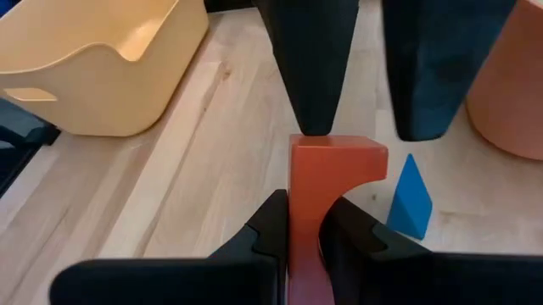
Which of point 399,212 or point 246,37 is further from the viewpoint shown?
point 246,37

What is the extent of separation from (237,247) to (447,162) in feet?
0.72

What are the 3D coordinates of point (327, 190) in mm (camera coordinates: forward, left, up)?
(84, -17, -11)

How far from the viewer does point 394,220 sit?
191mm

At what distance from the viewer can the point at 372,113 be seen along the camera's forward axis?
0.27 meters

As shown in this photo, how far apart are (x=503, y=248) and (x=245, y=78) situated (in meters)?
0.29

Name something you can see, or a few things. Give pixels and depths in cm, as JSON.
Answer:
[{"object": "orange arch", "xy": [327, 181], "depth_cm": 8.4}]

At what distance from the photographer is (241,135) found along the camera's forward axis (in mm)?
291

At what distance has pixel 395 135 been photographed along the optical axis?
24.6 centimetres

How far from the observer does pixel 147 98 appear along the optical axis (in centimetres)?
30.7

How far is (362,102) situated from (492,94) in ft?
0.36

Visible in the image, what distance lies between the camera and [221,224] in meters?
0.24

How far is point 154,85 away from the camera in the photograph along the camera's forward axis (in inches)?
12.29

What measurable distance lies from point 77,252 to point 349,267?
0.29m

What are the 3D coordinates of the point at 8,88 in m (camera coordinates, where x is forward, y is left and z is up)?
(0.260, 0.254, 0.063)

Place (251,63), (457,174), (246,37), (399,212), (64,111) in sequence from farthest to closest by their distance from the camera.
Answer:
(246,37)
(251,63)
(64,111)
(457,174)
(399,212)

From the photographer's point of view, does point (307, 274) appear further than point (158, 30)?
No

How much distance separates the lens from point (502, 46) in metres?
0.16
